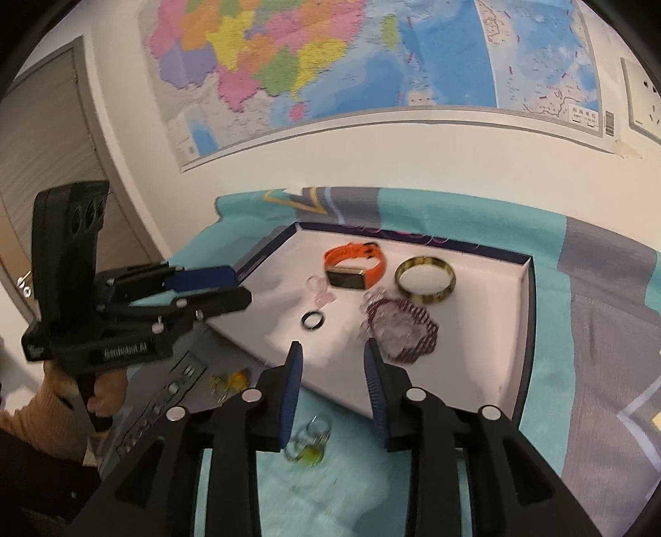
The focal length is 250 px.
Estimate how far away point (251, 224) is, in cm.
48.1
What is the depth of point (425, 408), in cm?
6.7
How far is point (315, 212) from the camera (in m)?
0.414
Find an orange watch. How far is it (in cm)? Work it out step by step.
Position in the image: (341, 276)
Opposite edges: (325, 267), (385, 265)
Apparent span = sqrt((385 - 325)^2 + (267 - 265)^2) = 60 px
Real span: about 6.1 cm
Distance = focal length * real span / apparent span = 250 * 6.1 / 60 = 25.4 cm
